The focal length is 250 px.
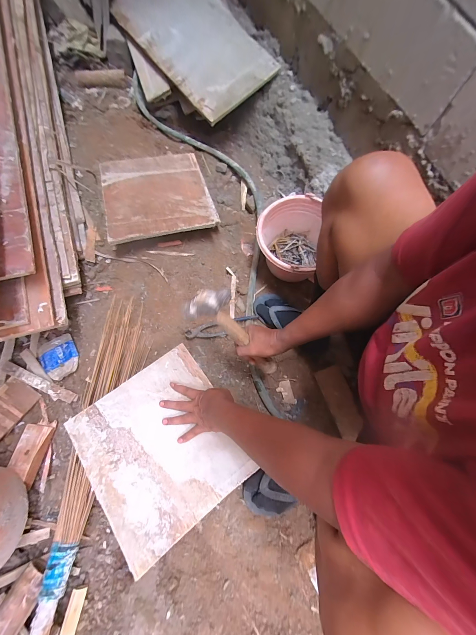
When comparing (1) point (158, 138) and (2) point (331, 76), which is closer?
(2) point (331, 76)

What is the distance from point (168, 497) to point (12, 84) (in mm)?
1188

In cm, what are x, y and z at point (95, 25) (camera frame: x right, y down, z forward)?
(-76.3, -154.3, 137.0)

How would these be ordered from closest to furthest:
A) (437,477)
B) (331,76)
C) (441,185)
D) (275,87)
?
(437,477) < (441,185) < (331,76) < (275,87)

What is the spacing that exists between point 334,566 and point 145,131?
142.2 cm

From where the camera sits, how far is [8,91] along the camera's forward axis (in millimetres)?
705

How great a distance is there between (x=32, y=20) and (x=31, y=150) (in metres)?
0.817

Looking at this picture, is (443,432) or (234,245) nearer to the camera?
(443,432)

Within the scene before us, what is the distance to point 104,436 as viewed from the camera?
526mm

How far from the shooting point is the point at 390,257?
0.368 meters

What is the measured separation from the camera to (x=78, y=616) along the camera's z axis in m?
0.499

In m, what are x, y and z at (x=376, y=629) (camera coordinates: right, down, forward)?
(0.109, 0.249, 0.198)

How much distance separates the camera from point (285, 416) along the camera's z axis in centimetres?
70.4

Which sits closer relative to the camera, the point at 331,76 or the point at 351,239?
the point at 351,239

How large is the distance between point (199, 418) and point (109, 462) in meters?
0.209

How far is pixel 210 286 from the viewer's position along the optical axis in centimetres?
83.0

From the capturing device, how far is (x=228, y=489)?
1.602 ft

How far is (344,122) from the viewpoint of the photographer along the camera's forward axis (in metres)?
0.823

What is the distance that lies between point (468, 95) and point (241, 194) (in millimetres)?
670

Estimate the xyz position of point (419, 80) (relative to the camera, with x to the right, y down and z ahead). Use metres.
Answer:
(0.404, -0.528, 0.604)

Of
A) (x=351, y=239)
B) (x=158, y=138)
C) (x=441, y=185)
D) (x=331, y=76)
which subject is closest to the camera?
(x=351, y=239)

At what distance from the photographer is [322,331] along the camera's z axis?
45.9 cm

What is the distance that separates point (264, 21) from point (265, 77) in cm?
22.9
